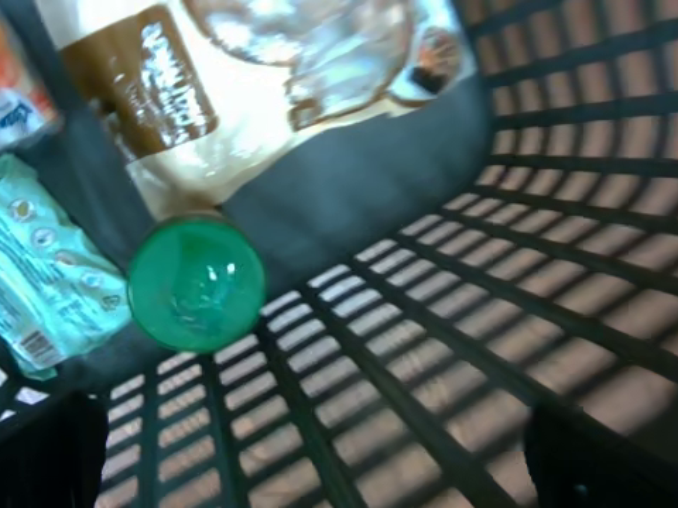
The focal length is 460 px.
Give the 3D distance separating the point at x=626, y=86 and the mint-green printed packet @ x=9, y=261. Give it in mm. 338 millimetres
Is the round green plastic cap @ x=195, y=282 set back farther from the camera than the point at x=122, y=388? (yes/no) no
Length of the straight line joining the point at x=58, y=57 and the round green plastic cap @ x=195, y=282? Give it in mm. 155 millimetres
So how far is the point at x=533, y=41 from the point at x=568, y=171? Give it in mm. 79 millimetres
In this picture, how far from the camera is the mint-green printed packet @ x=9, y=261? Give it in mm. 239 millimetres
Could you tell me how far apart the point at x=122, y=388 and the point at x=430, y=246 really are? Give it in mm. 208 millimetres
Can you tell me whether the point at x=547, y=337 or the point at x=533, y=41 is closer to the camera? the point at x=547, y=337
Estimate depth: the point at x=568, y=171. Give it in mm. 272 millimetres
